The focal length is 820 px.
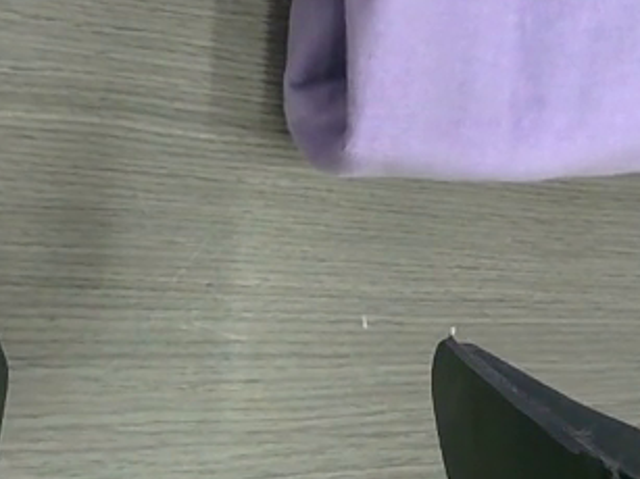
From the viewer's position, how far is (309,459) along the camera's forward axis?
24.5 centimetres

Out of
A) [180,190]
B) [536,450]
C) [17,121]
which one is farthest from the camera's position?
[180,190]

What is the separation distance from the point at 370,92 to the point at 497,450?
10.4 centimetres

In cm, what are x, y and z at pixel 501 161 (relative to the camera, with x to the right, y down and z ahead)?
(4.8, -2.1, 22.4)

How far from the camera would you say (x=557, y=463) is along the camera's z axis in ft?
0.314

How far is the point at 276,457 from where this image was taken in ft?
0.784

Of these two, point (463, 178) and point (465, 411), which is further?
point (463, 178)

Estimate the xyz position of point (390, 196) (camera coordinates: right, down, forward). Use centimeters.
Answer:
(2.1, -1.3, 25.2)

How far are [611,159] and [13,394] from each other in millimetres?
182

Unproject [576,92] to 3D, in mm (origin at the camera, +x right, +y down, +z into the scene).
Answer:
(70, -40, 233)

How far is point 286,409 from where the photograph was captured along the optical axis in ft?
0.786

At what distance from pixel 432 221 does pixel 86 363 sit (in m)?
0.115

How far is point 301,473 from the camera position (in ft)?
0.801

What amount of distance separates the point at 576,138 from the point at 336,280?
78 millimetres

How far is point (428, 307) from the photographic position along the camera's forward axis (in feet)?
0.862

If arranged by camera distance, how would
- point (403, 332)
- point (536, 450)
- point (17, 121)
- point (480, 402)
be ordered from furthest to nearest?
point (403, 332)
point (17, 121)
point (480, 402)
point (536, 450)

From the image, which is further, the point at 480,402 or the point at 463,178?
the point at 463,178

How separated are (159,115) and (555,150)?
4.28 inches

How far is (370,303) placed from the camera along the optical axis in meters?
0.251

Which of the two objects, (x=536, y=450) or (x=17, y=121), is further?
(x=17, y=121)

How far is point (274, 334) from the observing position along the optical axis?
0.235 m

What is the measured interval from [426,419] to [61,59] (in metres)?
0.158

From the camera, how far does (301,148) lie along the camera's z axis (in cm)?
22.2
